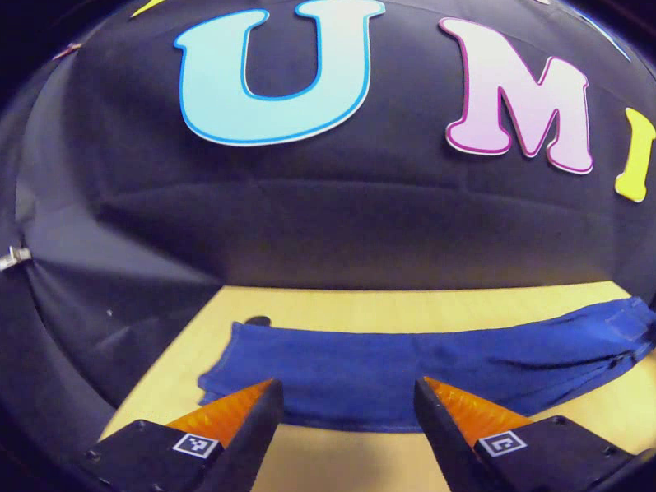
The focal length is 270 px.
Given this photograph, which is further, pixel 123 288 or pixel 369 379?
pixel 123 288

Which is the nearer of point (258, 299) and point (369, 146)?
point (369, 146)

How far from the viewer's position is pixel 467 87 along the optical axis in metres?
0.283

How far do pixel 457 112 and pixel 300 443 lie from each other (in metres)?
0.558

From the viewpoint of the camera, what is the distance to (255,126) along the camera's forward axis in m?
0.347

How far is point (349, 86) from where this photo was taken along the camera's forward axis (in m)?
0.307

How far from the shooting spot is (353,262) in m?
0.508

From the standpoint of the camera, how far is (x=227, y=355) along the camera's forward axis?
0.386 m

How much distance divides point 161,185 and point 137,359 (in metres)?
0.497

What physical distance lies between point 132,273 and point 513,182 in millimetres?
810

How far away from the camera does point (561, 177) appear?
335 mm

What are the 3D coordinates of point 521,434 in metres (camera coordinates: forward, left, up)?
(0.050, -0.068, -0.076)

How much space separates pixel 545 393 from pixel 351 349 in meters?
0.332

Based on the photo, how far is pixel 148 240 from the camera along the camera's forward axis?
491mm

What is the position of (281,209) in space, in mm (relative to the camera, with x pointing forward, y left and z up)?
(439, 79, 71)

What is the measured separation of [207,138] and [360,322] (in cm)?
45.3

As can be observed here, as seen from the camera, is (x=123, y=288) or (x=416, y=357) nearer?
(x=416, y=357)

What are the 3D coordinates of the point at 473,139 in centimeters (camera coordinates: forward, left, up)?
(32.7, -21.6, 19.0)

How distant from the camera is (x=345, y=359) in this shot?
1.217ft

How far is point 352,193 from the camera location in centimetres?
40.9

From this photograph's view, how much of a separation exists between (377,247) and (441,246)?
122 millimetres
